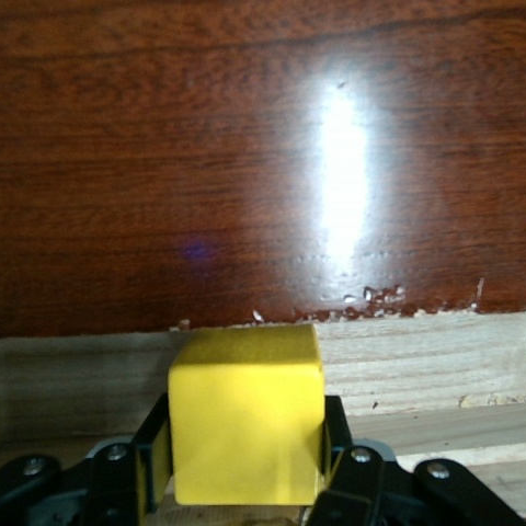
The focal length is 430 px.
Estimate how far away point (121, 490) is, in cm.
9.8
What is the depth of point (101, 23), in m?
0.110
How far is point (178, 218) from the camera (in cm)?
11.6
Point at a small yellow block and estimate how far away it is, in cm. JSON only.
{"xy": [246, 386], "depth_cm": 13.3}
